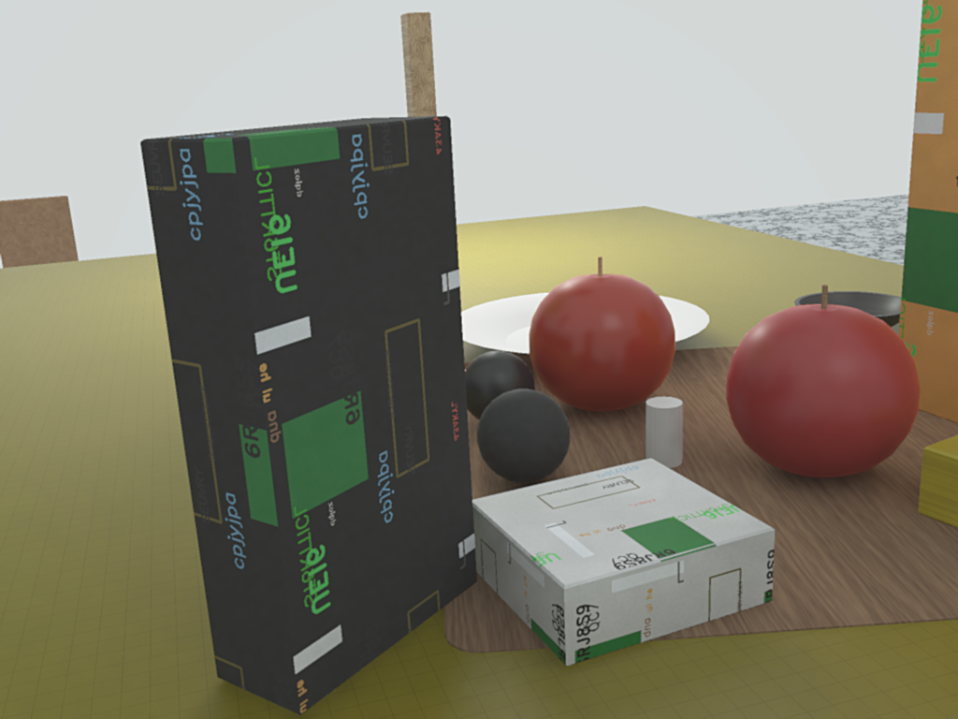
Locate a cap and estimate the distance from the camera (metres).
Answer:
(664, 431), 0.451 metres

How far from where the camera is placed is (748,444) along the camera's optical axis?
0.435m

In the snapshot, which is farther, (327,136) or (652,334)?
(652,334)

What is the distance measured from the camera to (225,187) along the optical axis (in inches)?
9.82

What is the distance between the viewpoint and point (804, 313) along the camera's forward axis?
424mm

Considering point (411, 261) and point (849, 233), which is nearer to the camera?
point (411, 261)

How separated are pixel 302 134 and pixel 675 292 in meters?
0.589

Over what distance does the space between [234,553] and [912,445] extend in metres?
0.334

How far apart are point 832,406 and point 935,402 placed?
0.455 ft

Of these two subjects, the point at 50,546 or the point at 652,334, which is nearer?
the point at 50,546

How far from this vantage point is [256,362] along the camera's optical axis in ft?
0.853

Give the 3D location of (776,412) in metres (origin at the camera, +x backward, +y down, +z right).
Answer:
(-0.409, 0.022, 0.125)

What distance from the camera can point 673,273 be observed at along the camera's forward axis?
88.6 cm

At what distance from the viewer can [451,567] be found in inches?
13.64

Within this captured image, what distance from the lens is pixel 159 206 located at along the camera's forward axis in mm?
267

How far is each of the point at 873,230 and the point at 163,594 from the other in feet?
16.088

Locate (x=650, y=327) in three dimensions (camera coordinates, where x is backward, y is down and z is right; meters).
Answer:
(-0.503, -0.017, 0.089)

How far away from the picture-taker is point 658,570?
0.314 meters
